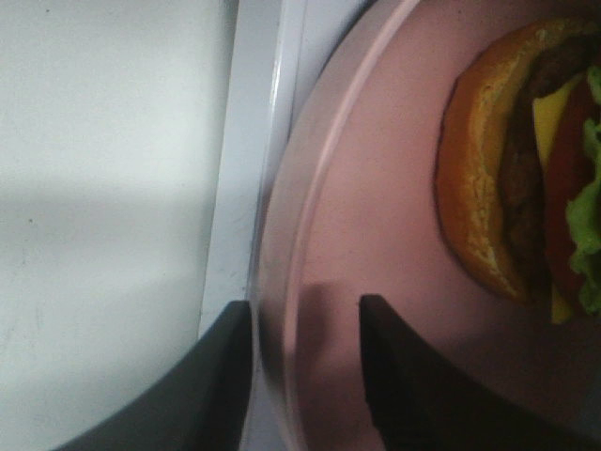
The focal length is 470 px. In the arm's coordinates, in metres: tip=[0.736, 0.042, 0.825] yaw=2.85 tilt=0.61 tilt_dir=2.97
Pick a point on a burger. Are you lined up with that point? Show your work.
Burger: at (507, 168)
Spot straight below the gripper: (232, 277)
Gap right in the picture ≈ 0.074 m
Gap up in the picture ≈ 0.035 m
Picture right, in the arm's axes = (cos(yaw), sin(yaw)) = (cos(2.85), sin(2.85)) = (-0.958, 0.287)
Picture up, in the arm's axes = (-sin(yaw), cos(yaw)) = (-0.287, -0.958)
Move = gap right × picture right + gap up × picture up = 0.074 × (-0.958, 0.287) + 0.035 × (-0.287, -0.958) = (-0.081, -0.012) m
Goal = tip + move = (0.736, 0.042) + (-0.081, -0.012) = (0.655, 0.030) m
Distance to move = √((-0.081)² + (-0.012)²) = 0.082 m
Lined up (within 0.02 m)? 0.082 ≥ 0.02, so no
